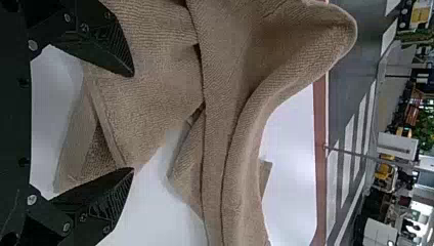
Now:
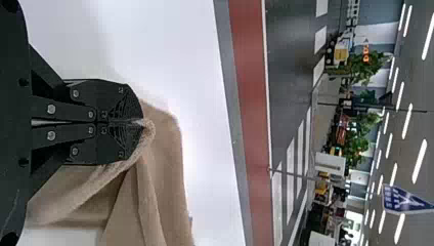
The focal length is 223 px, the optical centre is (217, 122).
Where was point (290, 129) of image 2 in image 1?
[350, 105]
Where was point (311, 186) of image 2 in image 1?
[371, 169]
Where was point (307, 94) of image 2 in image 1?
[373, 65]
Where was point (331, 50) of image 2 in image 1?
[407, 11]
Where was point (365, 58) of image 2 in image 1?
out of view
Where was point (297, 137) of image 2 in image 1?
[358, 114]
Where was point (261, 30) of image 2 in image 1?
out of view
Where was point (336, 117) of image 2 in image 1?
[406, 93]
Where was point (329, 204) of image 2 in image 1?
[391, 191]
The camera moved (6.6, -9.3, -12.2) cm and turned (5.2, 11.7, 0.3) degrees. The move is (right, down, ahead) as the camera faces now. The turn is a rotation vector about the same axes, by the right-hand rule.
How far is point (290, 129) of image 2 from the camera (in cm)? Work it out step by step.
Same point in image 1: (350, 105)
Lens distortion: small
With the camera's turn undone = (350, 105) rotated by (-5.2, -11.7, -0.3) degrees = (294, 125)
Disparity in x = 294 - 290 = 4 px, too small to triangulate
Depth by eye ≈ 467.8 cm
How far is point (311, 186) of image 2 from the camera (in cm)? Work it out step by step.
Same point in image 1: (371, 169)
Lens distortion: small
With the camera's turn undone = (371, 169) rotated by (-5.2, -11.7, -0.3) degrees = (314, 184)
Disparity in x = 314 - 311 = 3 px, too small to triangulate
Depth by eye ≈ 801.6 cm
